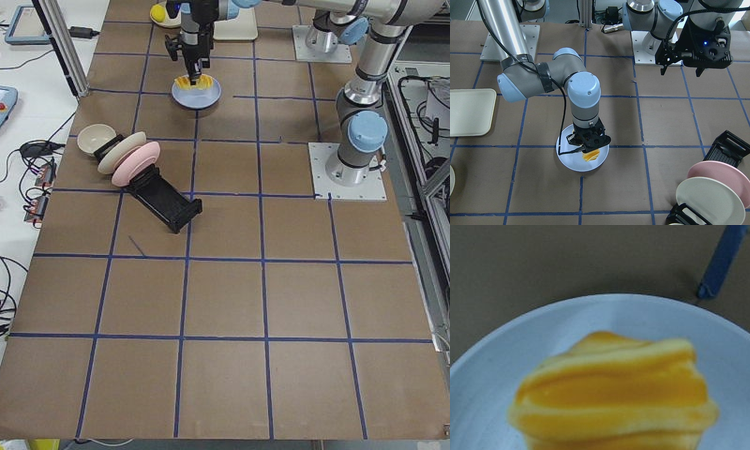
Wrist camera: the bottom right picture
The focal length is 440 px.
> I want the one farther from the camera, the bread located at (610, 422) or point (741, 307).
That's point (741, 307).
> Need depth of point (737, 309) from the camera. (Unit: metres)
0.222 m.
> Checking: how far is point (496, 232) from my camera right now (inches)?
About 8.5 in from the camera.
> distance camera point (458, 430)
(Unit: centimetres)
I'd say 20.4 cm.
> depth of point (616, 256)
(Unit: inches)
It's roughly 8.6 in from the lens.
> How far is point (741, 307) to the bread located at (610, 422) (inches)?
I'd say 5.0 in.
